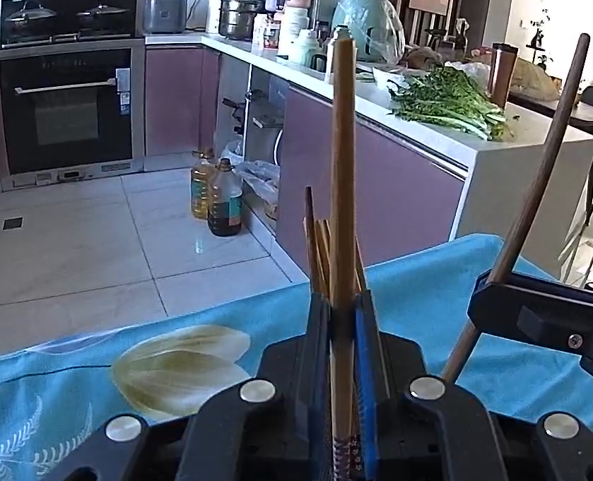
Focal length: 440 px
**How far does the spot at (94, 68) sit from the spot at (93, 241)?
A. 0.42 m
B. 2.01 m
C. 0.91 m
D. 0.19 m**
C

**How far back from the lens is the spot at (94, 68)?
A. 13.67 m
B. 1.96 m
C. 7.16 m
D. 3.75 m**
B

**I'm wondering how far the spot at (189, 33) is from the spot at (147, 107).
A. 0.94 m
B. 0.50 m
C. 0.27 m**
B

